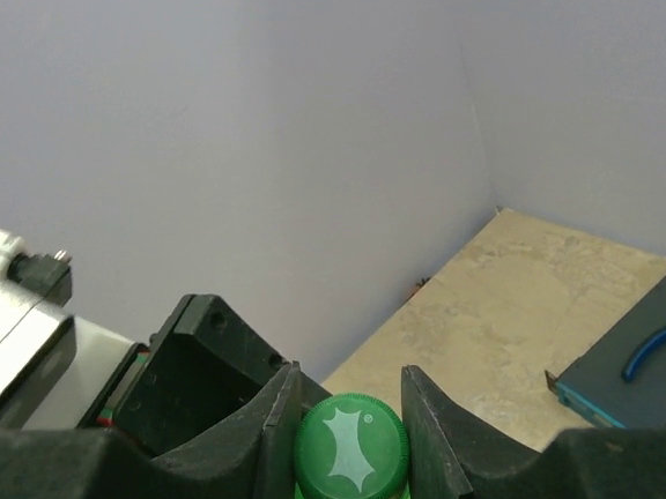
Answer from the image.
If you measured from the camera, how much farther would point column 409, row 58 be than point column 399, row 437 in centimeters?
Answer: 60.5 centimetres
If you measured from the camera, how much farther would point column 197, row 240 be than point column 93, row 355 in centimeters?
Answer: 43.6 centimetres
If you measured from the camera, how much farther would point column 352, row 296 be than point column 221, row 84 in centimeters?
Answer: 20.9 centimetres
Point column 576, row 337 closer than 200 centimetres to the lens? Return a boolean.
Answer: true
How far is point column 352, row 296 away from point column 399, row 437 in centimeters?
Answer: 68.4 centimetres
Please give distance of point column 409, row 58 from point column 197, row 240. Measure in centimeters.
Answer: 39.1 centimetres
